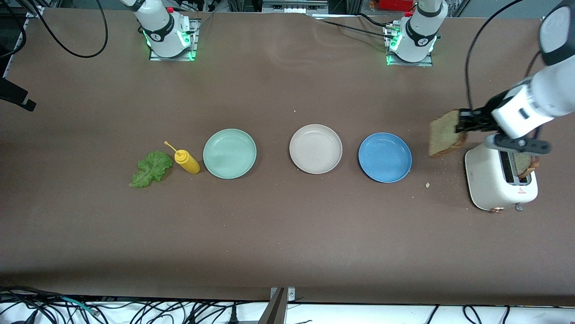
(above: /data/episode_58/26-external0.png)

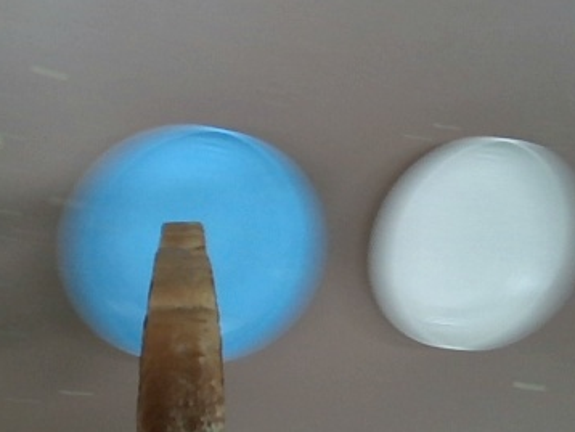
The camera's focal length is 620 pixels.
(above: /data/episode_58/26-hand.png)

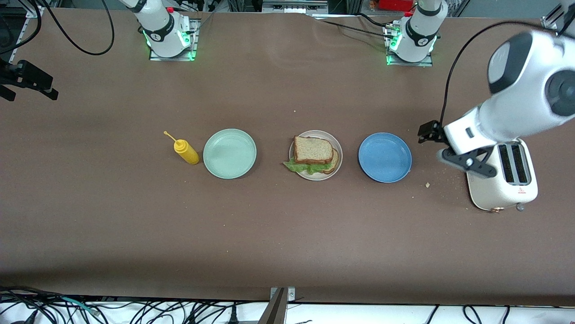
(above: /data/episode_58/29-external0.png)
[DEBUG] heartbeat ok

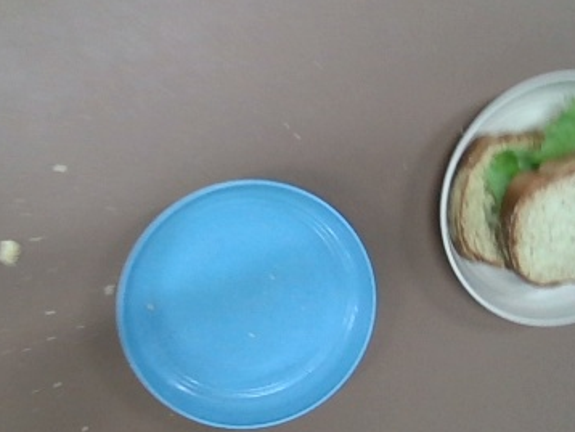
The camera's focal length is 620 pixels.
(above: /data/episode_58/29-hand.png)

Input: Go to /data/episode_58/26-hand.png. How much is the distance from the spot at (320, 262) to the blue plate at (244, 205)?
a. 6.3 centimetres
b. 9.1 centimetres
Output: b
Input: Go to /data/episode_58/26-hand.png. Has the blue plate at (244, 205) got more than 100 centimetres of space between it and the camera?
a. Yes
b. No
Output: b
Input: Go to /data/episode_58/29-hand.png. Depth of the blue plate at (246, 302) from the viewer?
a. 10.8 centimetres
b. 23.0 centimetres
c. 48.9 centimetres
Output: c
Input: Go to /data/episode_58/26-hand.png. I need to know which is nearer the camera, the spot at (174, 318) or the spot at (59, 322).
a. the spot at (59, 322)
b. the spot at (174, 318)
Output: b
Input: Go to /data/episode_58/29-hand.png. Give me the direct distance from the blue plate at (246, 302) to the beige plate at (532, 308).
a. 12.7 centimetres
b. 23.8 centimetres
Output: b
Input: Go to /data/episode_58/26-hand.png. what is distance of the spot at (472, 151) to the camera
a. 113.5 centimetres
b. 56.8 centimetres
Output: b
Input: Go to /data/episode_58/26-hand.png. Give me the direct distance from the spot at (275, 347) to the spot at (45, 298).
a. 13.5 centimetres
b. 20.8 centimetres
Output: b
